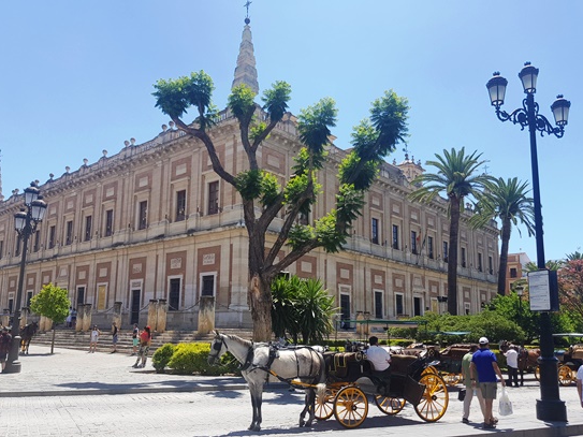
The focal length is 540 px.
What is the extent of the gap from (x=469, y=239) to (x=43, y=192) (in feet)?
128

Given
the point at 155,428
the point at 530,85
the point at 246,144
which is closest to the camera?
the point at 155,428

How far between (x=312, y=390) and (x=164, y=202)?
2580cm

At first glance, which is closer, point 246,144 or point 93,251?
point 246,144

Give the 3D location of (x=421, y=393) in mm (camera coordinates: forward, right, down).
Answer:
(9295, 2246, 3025)

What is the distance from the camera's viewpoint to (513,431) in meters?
8.17

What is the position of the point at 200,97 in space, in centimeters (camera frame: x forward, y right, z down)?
(1877, -318, -423)

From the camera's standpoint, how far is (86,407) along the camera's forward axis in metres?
10.7

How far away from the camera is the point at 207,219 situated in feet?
99.1

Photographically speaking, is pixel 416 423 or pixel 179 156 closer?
pixel 416 423

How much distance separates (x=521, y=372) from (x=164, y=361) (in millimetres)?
11822

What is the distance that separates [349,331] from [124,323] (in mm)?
13238

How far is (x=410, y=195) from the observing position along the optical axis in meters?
38.1

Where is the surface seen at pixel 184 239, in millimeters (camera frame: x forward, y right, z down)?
(30928, -6172, 1234)

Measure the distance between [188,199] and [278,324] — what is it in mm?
15445

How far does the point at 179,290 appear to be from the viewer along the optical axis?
101 ft

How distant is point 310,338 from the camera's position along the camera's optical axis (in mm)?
18484

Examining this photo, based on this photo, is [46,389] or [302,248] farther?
[302,248]

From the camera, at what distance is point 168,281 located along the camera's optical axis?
31539 millimetres

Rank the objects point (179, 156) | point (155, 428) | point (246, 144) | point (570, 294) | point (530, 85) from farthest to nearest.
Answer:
1. point (570, 294)
2. point (179, 156)
3. point (246, 144)
4. point (530, 85)
5. point (155, 428)

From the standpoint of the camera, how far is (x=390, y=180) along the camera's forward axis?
40274 millimetres

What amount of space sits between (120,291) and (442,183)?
21851mm

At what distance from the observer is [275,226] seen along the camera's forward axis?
29.6m
